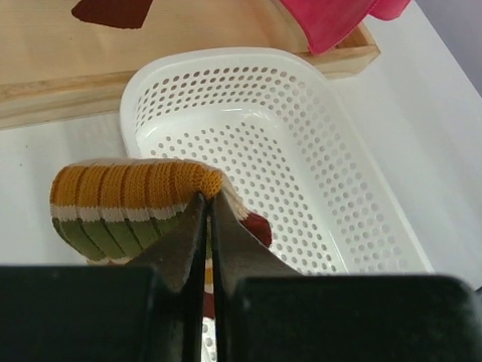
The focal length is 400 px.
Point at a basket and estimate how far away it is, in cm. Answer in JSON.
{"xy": [251, 112], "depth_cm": 47.2}
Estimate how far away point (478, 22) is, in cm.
72.7
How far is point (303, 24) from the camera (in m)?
0.54
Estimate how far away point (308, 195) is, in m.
0.45
